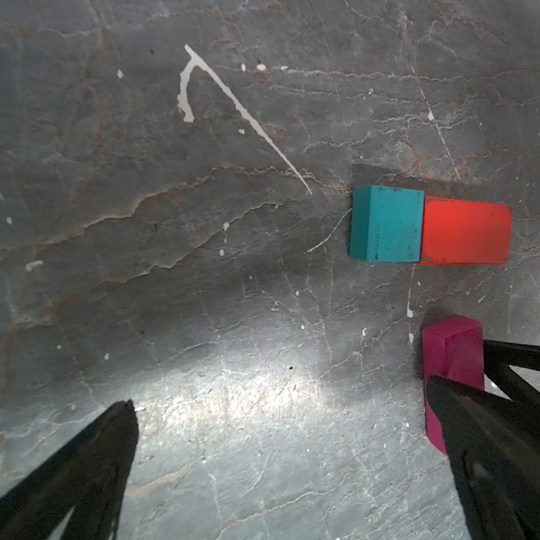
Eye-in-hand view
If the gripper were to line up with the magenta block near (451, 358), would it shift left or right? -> right
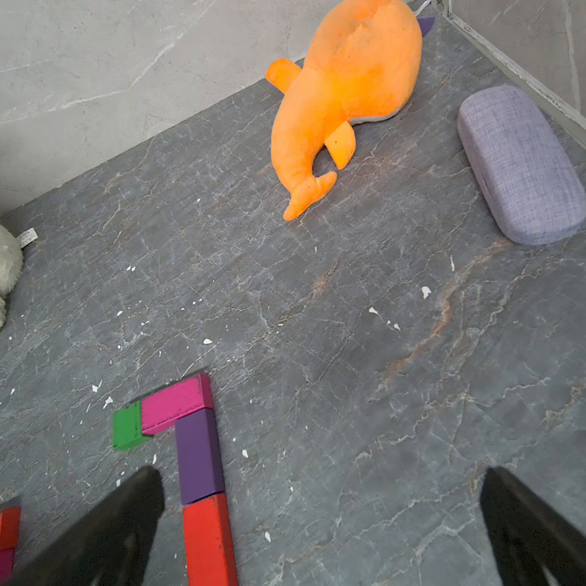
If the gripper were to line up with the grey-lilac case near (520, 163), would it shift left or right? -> right
